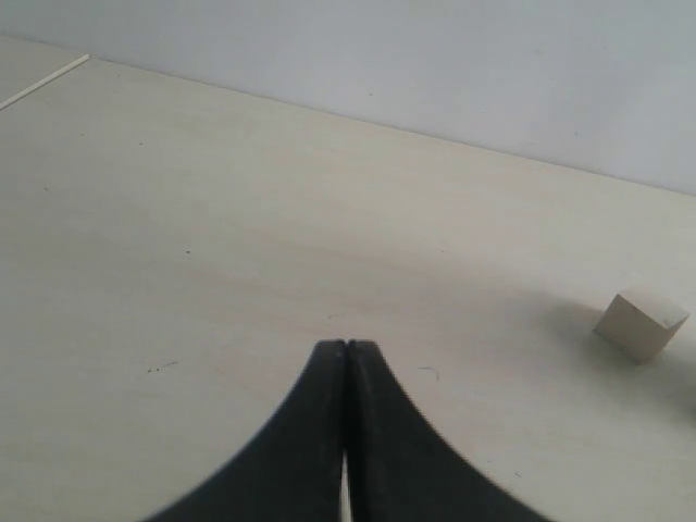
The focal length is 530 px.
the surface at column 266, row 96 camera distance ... 67.9 cm.
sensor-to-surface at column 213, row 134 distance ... 57.7 cm.
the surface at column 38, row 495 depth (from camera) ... 25.6 cm.
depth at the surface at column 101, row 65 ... 67.1 cm.
